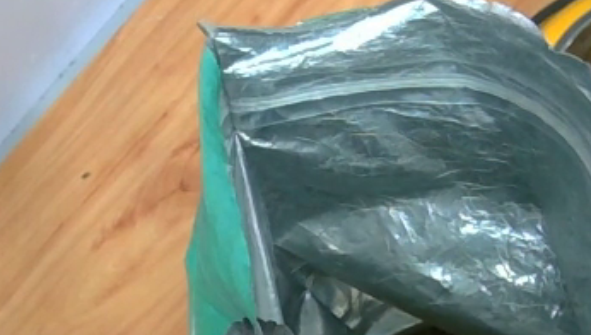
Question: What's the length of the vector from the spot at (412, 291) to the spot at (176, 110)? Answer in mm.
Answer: around 396 mm

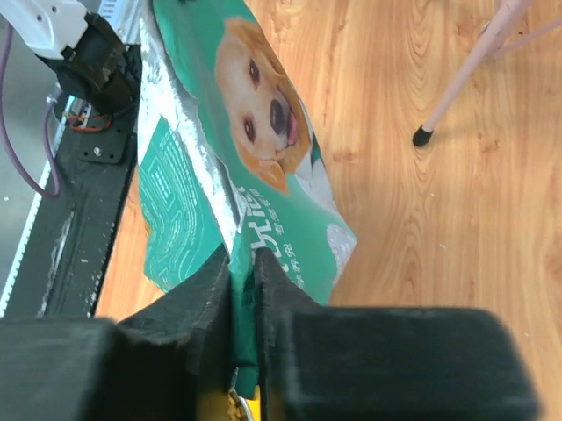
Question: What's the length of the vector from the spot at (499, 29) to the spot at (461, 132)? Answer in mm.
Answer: around 151 mm

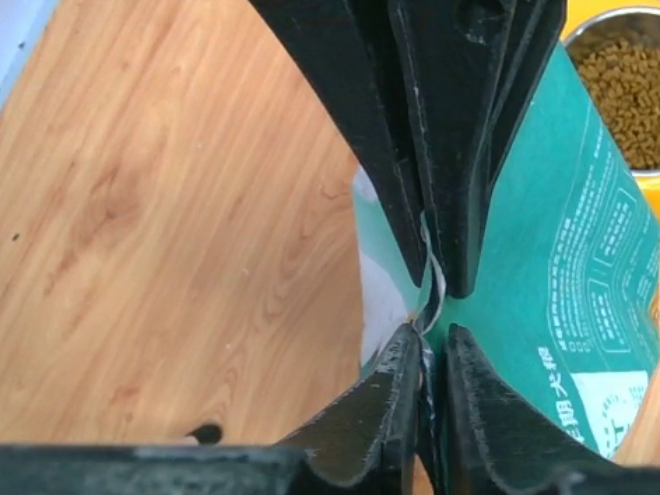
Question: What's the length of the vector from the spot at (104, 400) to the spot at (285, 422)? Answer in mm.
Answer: around 162 mm

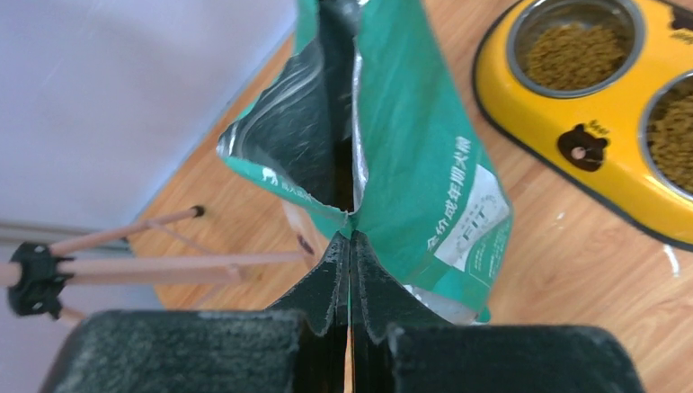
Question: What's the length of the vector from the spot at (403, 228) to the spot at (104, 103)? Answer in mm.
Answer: around 563 mm

